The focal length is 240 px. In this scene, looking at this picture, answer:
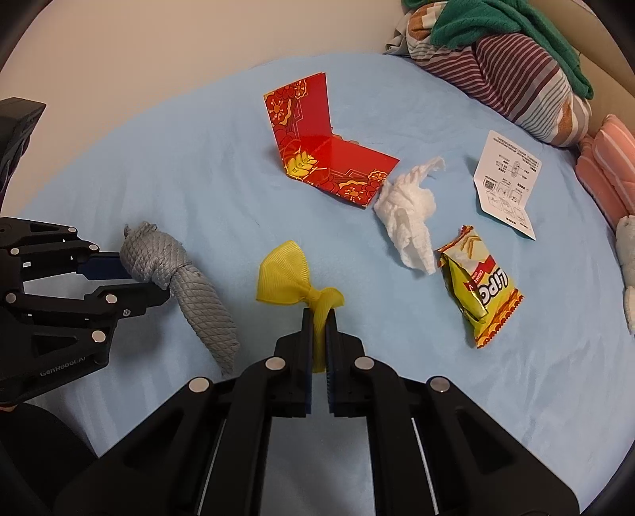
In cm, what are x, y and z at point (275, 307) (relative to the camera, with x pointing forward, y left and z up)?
(16.5, 2.9, -3.6)

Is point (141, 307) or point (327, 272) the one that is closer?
point (141, 307)

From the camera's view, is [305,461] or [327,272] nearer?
[305,461]

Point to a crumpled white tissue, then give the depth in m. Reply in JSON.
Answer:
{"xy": [409, 210], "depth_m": 0.167}

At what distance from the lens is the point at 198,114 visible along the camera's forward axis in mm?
317

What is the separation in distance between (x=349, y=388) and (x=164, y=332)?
153 mm

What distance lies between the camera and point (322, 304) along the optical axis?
4.43 inches

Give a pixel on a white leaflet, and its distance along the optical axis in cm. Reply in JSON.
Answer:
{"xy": [508, 179], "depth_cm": 21.9}

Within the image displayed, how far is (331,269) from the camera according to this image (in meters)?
0.179

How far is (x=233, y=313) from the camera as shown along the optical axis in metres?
0.162

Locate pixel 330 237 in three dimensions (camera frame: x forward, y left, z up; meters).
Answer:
(0.193, -0.010, 0.015)

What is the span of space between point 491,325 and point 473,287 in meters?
0.035

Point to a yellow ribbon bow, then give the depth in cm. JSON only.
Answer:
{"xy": [292, 278], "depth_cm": 11.7}

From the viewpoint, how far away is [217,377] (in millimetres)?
139

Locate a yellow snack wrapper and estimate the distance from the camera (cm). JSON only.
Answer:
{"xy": [480, 290], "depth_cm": 14.3}

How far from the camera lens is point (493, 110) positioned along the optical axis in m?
0.373

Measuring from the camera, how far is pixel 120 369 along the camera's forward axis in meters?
0.133

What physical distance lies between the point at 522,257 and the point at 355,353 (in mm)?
222

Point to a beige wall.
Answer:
[159, 48]

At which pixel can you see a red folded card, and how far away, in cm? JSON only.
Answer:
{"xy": [322, 151], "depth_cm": 24.7}

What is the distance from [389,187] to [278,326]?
139mm

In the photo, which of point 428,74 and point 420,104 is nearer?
point 420,104

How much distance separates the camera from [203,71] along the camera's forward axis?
39.2 centimetres
